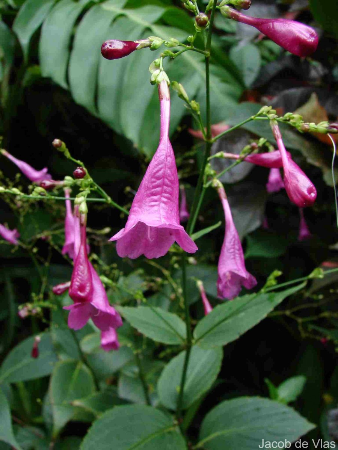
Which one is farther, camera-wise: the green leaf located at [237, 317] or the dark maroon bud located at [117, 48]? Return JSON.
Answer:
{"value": "green leaf"}
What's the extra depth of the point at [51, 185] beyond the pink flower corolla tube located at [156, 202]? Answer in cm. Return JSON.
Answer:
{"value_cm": 2.8}
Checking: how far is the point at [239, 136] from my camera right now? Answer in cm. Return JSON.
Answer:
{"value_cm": 22.1}
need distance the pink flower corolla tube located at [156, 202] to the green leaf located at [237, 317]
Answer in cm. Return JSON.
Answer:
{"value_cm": 5.4}
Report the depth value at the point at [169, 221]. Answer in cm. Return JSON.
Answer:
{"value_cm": 11.8}
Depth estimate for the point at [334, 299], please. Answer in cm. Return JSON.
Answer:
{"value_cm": 21.7}
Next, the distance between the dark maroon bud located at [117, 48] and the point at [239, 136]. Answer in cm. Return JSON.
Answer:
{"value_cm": 10.6}
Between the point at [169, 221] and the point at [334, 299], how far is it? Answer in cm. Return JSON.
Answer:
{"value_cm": 12.0}
